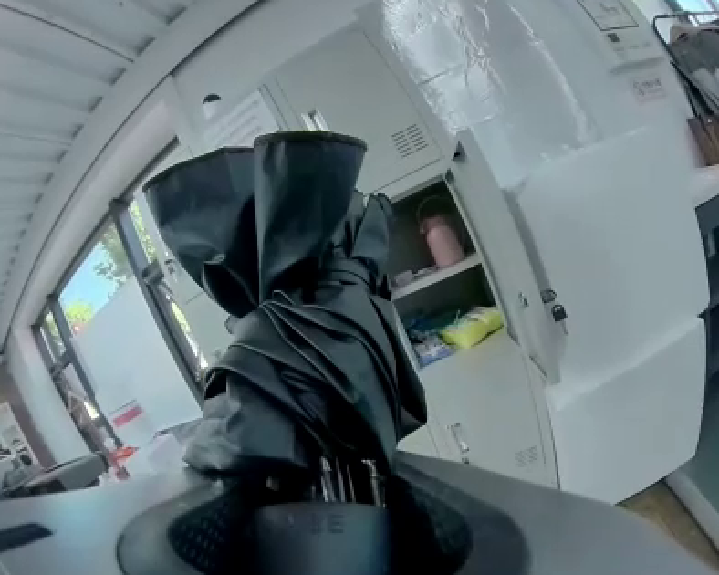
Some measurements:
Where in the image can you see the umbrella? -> (281, 296)
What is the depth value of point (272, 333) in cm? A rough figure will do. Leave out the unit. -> 9
